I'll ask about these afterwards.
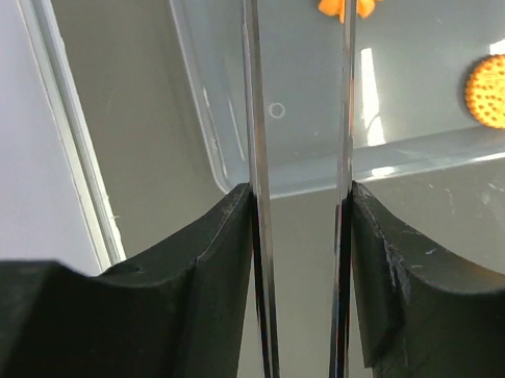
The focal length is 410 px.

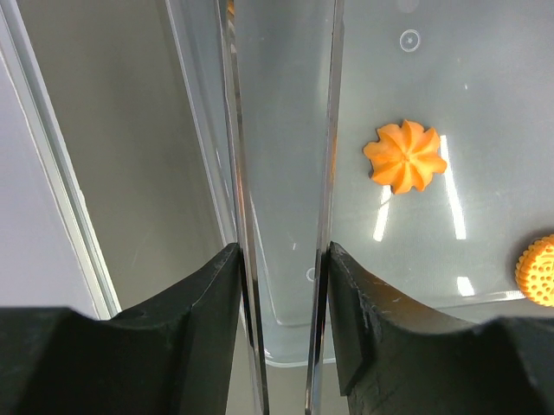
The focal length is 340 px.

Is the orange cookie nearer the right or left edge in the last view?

right

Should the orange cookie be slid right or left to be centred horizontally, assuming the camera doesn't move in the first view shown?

left

